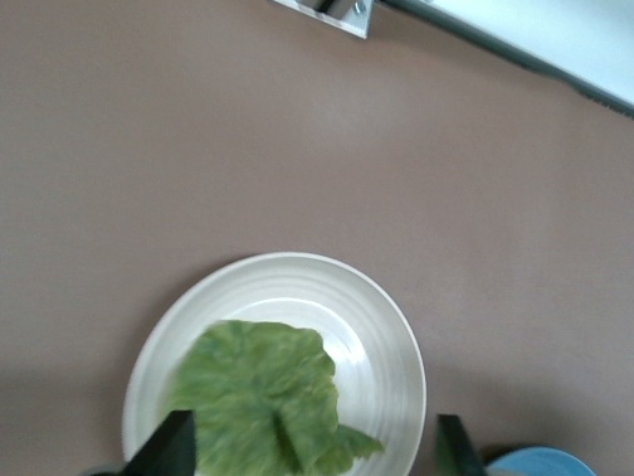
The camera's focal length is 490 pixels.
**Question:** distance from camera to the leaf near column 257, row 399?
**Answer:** 0.310 meters

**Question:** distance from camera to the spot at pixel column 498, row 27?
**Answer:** 0.425 meters

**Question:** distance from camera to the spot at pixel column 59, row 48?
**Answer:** 0.311 meters

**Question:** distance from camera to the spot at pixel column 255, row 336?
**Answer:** 0.317 meters

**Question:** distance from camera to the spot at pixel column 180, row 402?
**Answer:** 0.299 meters

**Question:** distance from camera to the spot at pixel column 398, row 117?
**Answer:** 0.391 meters

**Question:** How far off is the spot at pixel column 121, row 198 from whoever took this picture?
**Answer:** 0.312 meters

